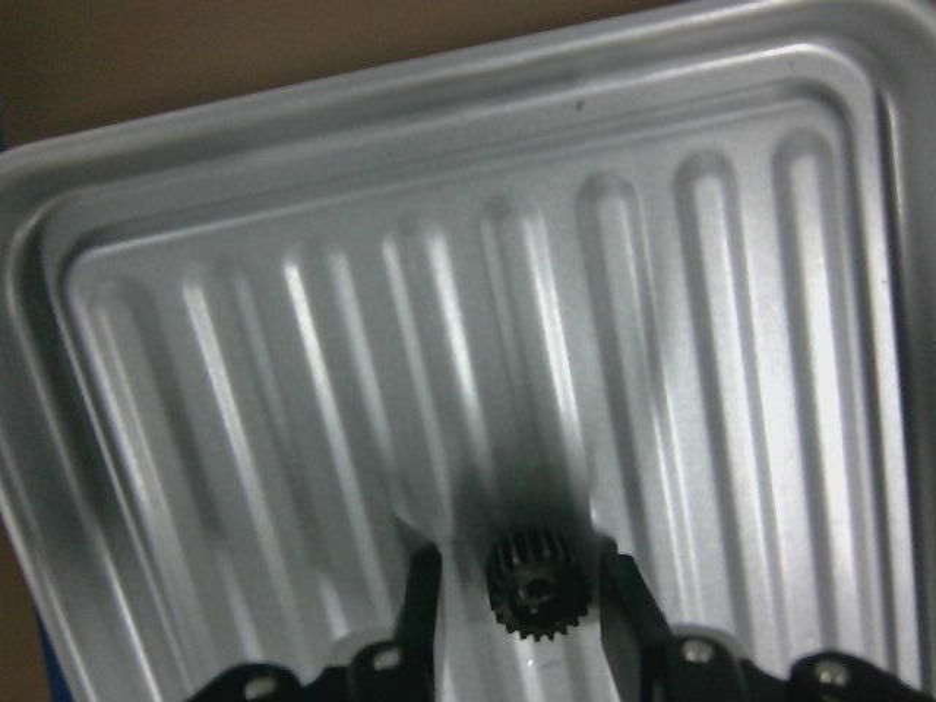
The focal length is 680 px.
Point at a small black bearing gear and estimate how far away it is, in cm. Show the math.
Position in the image: (537, 585)
Endpoints: (518, 533), (553, 637)
Size in the image = √((553 - 518)² + (637 - 533)²) = 110 px
Actual size ≈ 2.3 cm
Distance from the camera = focal length × actual size / size in the image = 680 × 2.3 / 110 = 14.2 cm
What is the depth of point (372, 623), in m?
0.158
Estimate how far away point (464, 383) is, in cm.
14.7
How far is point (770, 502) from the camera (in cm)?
15.7
